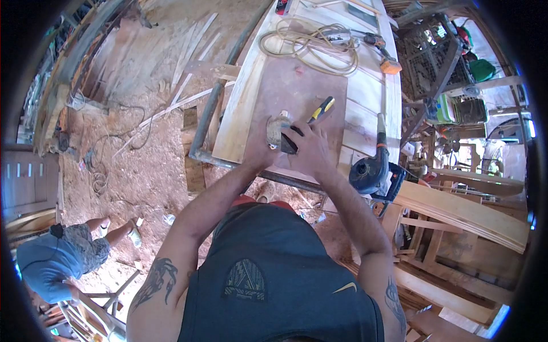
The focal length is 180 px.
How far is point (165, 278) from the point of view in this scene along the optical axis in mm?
189

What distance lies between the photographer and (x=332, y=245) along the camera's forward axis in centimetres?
158.9

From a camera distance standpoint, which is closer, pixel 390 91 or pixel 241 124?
pixel 241 124

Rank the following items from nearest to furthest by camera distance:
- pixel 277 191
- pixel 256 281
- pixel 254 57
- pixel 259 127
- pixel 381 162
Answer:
pixel 256 281
pixel 259 127
pixel 381 162
pixel 254 57
pixel 277 191

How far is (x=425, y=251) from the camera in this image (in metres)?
1.115

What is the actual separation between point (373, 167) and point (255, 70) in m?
0.559

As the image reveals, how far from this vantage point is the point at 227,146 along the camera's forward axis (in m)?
0.579

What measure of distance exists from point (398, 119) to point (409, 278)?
1.582m

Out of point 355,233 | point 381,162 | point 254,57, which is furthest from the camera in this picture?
point 254,57

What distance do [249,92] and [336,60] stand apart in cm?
44.1

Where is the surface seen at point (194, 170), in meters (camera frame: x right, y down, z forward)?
(-0.387, -0.050, 0.831)

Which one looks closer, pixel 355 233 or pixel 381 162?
pixel 355 233

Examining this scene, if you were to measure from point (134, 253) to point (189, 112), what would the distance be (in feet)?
4.905

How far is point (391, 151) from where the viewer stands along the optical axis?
67.0 centimetres

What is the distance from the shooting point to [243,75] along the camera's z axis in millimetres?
575

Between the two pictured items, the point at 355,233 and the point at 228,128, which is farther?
the point at 228,128

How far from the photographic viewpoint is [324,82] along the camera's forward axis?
61.9 centimetres

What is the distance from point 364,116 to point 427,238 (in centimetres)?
148.4

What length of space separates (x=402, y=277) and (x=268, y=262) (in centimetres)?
190.7

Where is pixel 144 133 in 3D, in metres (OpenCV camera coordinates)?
(-1.176, -0.437, 1.288)

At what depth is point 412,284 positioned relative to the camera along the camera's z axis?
1.103 meters

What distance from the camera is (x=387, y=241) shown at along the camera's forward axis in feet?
1.065

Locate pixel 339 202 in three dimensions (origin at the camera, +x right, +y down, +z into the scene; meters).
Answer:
(0.156, 0.051, 0.378)
